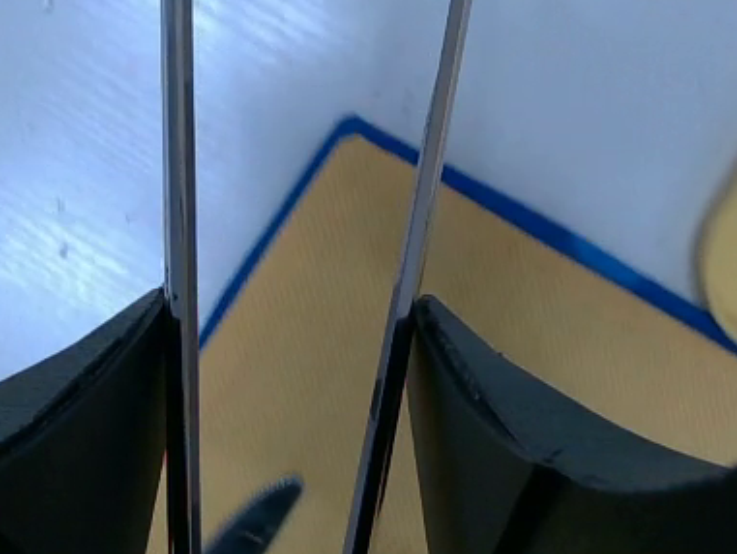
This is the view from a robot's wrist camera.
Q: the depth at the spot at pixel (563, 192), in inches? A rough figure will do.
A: 10 in
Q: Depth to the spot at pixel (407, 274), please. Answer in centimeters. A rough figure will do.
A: 26 cm
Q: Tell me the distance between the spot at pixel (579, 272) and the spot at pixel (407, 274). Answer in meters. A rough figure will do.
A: 0.06 m
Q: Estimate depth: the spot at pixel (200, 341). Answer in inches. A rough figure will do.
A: 10 in
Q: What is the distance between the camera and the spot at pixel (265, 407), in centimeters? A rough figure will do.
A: 27 cm
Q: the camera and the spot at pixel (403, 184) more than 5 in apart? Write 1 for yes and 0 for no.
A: 1
